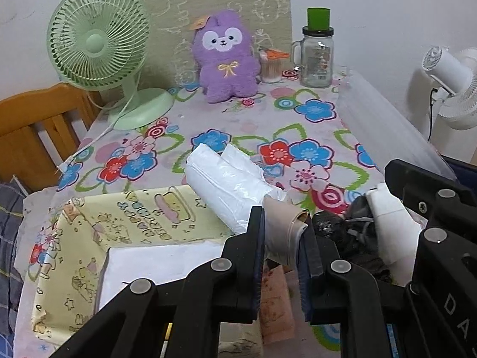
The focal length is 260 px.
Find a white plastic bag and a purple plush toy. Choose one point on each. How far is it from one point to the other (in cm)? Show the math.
White plastic bag: pixel (228, 186), depth ≈ 13.2 cm
Purple plush toy: pixel (225, 57), depth ≈ 53.6 cm
Difference in the image plane ≈ 23.2 cm
Depth difference = 53.6 − 13.2 = 40.4 cm
Total distance = √(difference in the image plane² + depth difference²) = √(23.2² + 40.4²) = 46.6 cm
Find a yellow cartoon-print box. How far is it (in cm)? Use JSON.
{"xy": [78, 258], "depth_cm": 20.0}
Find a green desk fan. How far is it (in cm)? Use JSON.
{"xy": [100, 46], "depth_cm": 35.0}
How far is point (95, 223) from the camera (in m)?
0.234
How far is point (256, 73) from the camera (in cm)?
58.0
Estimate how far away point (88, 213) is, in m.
0.225
